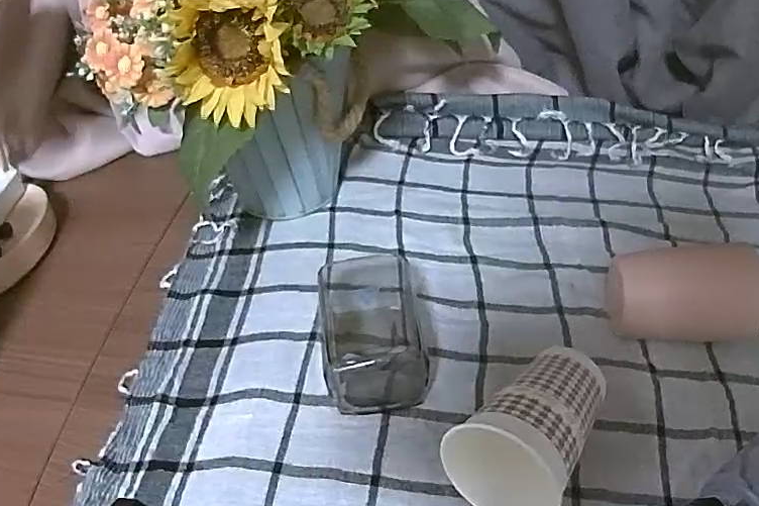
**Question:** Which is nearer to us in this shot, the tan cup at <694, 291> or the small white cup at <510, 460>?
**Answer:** It looks like the small white cup is nearer.

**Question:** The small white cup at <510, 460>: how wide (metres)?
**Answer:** About 0.058 meters across.

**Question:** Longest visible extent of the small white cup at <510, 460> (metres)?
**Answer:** Probably 0.103 meters.

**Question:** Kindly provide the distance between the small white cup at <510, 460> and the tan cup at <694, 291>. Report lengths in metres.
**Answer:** 0.187 meters or so.

